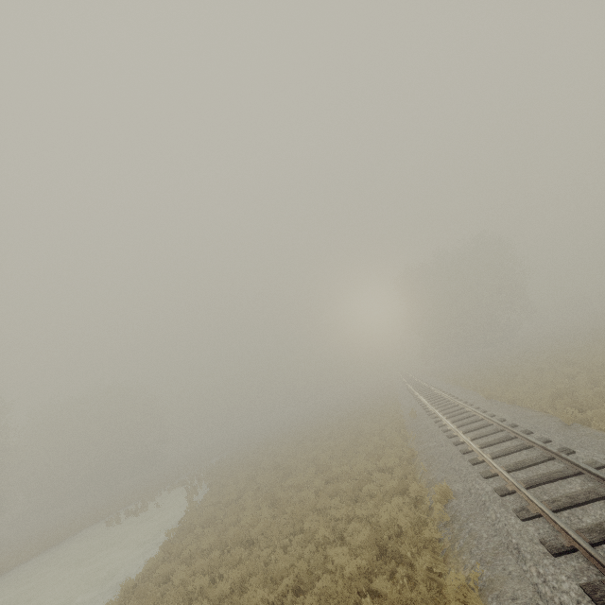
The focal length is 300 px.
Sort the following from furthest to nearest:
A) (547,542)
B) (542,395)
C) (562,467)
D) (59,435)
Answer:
(59,435) → (542,395) → (562,467) → (547,542)

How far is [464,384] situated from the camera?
24562 millimetres

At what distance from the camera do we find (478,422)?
46.6 feet

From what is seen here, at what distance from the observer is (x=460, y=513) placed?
25.6 ft

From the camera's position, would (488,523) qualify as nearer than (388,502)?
Yes

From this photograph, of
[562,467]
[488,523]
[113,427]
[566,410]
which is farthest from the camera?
[113,427]

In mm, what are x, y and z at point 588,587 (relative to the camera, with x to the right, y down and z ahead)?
(4184, 4170, 4426)

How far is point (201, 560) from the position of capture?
10633 mm

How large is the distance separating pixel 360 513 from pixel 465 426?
7133 millimetres

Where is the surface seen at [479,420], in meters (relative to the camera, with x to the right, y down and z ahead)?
(8.36, 5.55, 14.27)

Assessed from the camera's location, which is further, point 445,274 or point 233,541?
point 445,274

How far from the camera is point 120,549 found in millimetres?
19281

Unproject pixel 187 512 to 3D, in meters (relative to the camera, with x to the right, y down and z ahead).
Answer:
(-6.78, 12.42, 17.86)

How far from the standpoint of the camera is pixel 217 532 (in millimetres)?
13742

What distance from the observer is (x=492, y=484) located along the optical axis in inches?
327

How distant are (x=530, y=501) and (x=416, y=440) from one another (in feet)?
30.7

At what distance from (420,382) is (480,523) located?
1351 inches

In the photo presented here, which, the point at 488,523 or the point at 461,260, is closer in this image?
the point at 488,523
